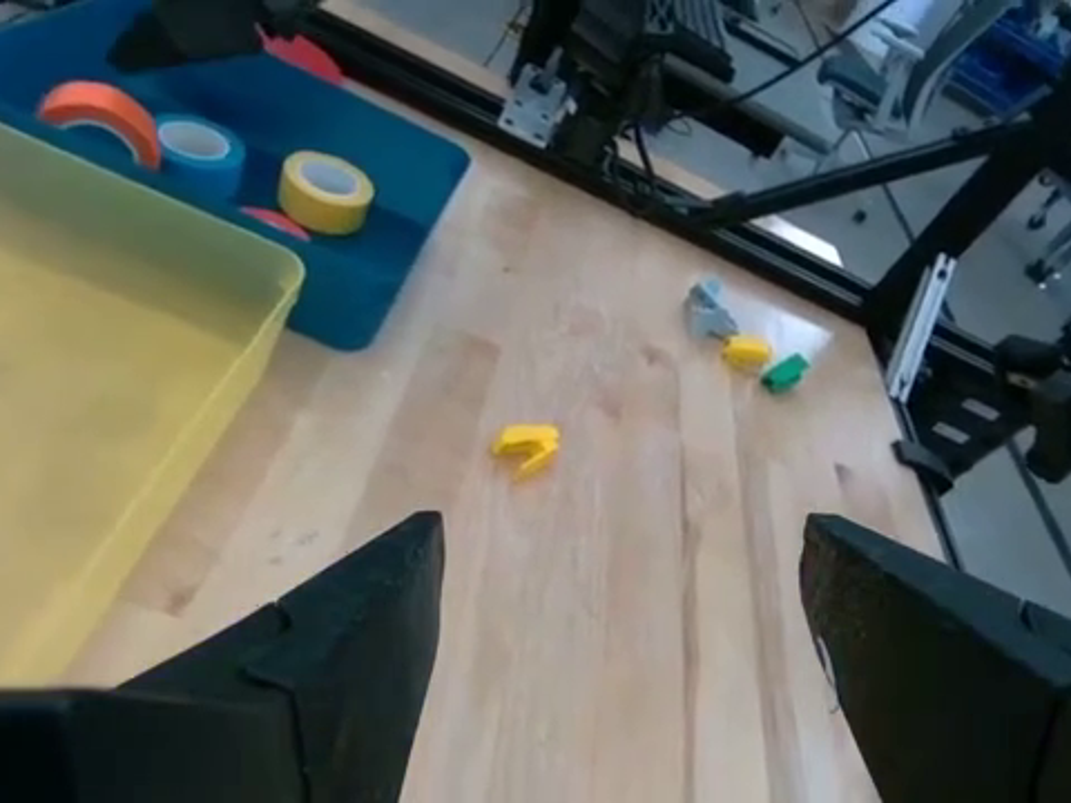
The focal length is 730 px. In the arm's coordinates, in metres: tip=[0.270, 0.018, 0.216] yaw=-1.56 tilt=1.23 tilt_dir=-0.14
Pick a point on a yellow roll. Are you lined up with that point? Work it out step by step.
Yellow roll: pixel (329, 190)
Where the gripper would land if lowered straight down: below the image
Error right in the image ≈ -0.098 m
Error up in the image ≈ 0.390 m
Image right, in the arm's axes = (cos(yaw), sin(yaw)) = (cos(-1.56), sin(-1.56)) = (0.011, -1.000)
Image up, in the arm's axes = (-sin(yaw), cos(yaw)) = (1.000, 0.011)
Move = error right · image right + error up · image up = -0.098 · (0.011, -1.000) + 0.390 · (1.000, 0.011) = (0.389, 0.102) m
New position = tip + move = (0.270, 0.018) + (0.389, 0.102) = (0.659, 0.120) m
Distance to move = √(0.389² + 0.102²) = 0.402 m
Lined up (within 0.02 m)? 0.402 ≥ 0.02, so no
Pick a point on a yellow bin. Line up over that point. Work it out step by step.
Yellow bin: pixel (61, 311)
Where the gripper would land if lowered straight down: below the image
Error right in the image ≈ -0.190 m
Error up in the image ≈ 0.235 m
Image right, in the arm's axes = (cos(yaw), sin(yaw)) = (cos(-1.56), sin(-1.56)) = (0.011, -1.000)
Image up, in the arm's axes = (-sin(yaw), cos(yaw)) = (1.000, 0.011)
Move = error right · image right + error up · image up = -0.190 · (0.011, -1.000) + 0.235 · (1.000, 0.011) = (0.233, 0.193) m
New position = tip + move = (0.270, 0.018) + (0.233, 0.193) = (0.503, 0.211) m
Distance to move = √(0.233² + 0.193²) = 0.303 m
Lined up before the move (within 0.02 m)? 0.303 ≥ 0.02, so no
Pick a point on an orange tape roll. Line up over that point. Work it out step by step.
Orange tape roll: pixel (90, 103)
Where the gripper would land if lowered straight down: below the image
Error right in the image ≈ -0.219 m
Error up in the image ≈ 0.324 m
Image right, in the arm's axes = (cos(yaw), sin(yaw)) = (cos(-1.56), sin(-1.56)) = (0.011, -1.000)
Image up, in the arm's axes = (-sin(yaw), cos(yaw)) = (1.000, 0.011)
Move = error right · image right + error up · image up = -0.219 · (0.011, -1.000) + 0.324 · (1.000, 0.011) = (0.322, 0.223) m
New position = tip + move = (0.270, 0.018) + (0.322, 0.223) = (0.592, 0.241) m
Distance to move = √(0.322² + 0.223²) = 0.392 m
Lined up before the move (within 0.02 m)? 0.392 ≥ 0.02, so no
